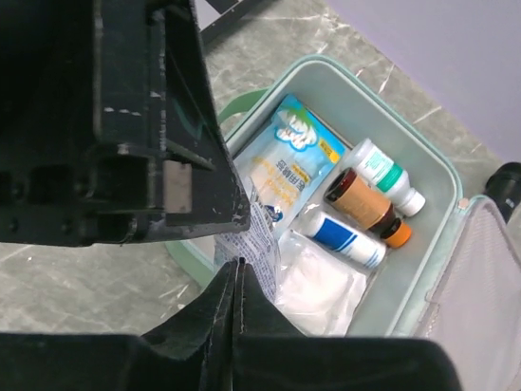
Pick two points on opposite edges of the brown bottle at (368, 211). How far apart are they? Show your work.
Physical span ≈ 3.9 cm
Opposite edges: (359, 223), (383, 195)
Span in the image = √((383 - 359)² + (223 - 195)²) = 37 px
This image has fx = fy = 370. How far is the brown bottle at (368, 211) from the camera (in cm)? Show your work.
Depth = focal length × physical span / span in the image = 370 × 3.9 / 37 = 39.0 cm
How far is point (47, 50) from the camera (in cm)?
6.7
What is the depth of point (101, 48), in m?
0.063
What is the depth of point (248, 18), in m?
0.475
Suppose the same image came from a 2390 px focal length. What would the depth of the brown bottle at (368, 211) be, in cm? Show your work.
Depth = focal length × physical span / span in the image = 2390 × 3.9 / 37 = 251.9 cm
